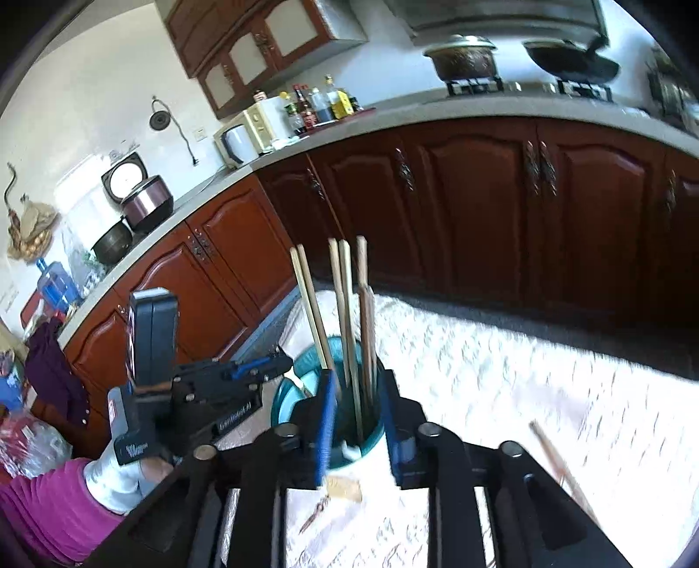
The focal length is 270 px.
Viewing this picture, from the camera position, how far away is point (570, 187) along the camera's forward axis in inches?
19.00

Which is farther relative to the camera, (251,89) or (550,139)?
(251,89)

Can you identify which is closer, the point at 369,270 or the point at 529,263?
the point at 529,263

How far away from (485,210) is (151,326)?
844 mm

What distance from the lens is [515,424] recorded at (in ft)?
0.81

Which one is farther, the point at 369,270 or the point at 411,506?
the point at 369,270

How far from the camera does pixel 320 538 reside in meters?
0.23

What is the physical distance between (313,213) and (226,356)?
822 millimetres

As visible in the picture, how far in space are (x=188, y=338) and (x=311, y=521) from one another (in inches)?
43.21

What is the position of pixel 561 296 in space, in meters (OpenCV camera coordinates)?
(0.716, -0.050, 0.725)

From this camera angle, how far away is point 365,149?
77.8cm

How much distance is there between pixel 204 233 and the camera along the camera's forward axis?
1.04 meters

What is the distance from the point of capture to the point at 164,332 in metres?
0.13

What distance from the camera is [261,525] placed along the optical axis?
0.04 metres

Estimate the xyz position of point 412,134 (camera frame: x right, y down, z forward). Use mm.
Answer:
(176, -517, 657)

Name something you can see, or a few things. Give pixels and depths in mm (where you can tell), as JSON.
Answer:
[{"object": "cup", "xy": [305, 376], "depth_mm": 278}, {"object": "chopsticks", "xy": [344, 306]}]

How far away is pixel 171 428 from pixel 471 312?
1.07 m

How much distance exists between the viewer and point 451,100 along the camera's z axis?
1.685ft
